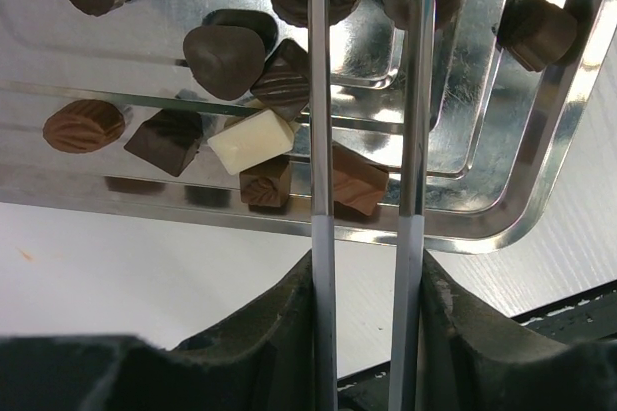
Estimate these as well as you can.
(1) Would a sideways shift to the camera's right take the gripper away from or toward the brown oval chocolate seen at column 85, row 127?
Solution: Away from
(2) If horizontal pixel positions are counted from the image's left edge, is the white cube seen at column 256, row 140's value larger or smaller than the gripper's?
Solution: Smaller
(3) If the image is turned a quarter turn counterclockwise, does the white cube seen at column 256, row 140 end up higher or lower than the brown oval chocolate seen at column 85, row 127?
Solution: Higher
